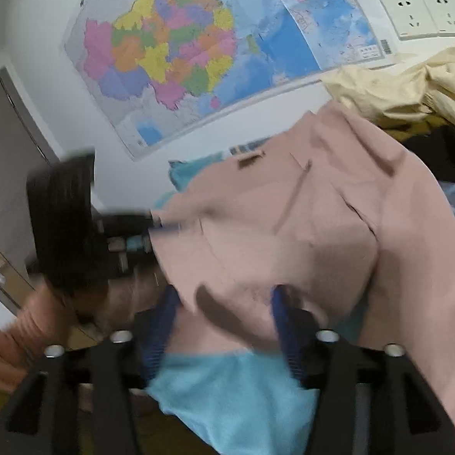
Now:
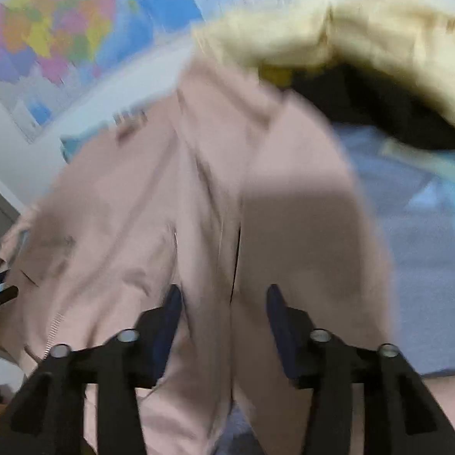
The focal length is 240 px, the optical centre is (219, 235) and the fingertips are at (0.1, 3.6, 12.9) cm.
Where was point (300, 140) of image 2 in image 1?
[416, 188]
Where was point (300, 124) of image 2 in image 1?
[415, 175]
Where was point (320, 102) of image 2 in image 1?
[424, 156]
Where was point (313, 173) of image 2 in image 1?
[429, 215]
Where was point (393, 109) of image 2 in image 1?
out of view
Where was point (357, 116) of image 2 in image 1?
[452, 170]
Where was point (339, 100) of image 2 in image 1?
[439, 154]
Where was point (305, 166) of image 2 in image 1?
[420, 209]
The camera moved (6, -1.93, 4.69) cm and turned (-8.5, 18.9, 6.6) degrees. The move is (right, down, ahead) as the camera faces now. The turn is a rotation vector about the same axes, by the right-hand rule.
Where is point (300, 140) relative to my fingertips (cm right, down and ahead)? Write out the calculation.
In image 1: (416, 188)
Lens distortion: too large to triangulate
Estimated depth: about 14.4 cm
Right of the camera: about 5.3 cm
Down from the camera: about -6.3 cm
From the fingertips = (right, down, depth) - fingertips = (5.3, -6.3, 14.4) - (0.1, 3.6, 12.9) = (5.2, -9.9, 1.5) cm
Is that point where the fingertips would close? no
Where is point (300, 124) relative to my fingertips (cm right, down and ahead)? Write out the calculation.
In image 1: (415, 175)
Lens distortion: too large to triangulate
Estimated depth: about 14.5 cm
Right of the camera: about 5.5 cm
Down from the camera: about -7.6 cm
From the fingertips = (right, down, depth) - fingertips = (5.5, -7.6, 14.5) - (0.1, 3.6, 12.9) = (5.4, -11.2, 1.6) cm
Is that point where the fingertips would close? no
